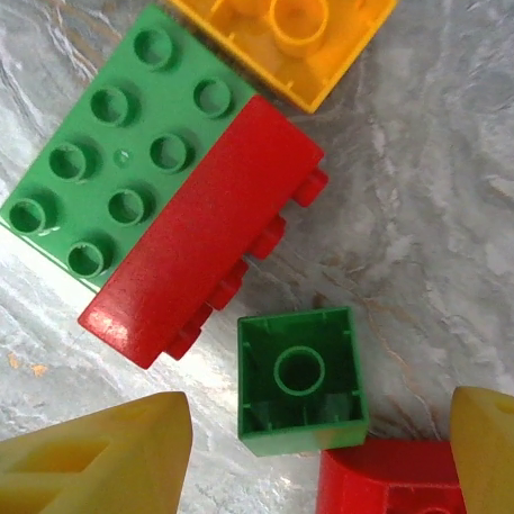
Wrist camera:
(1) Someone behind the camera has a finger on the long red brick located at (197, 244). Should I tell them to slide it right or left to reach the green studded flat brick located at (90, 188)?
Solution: left
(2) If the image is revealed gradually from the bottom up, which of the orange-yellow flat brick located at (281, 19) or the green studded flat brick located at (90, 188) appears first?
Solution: the green studded flat brick
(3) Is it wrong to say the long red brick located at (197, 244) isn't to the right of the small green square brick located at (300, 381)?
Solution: no
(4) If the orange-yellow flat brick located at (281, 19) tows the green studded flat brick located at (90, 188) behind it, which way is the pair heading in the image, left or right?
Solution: right
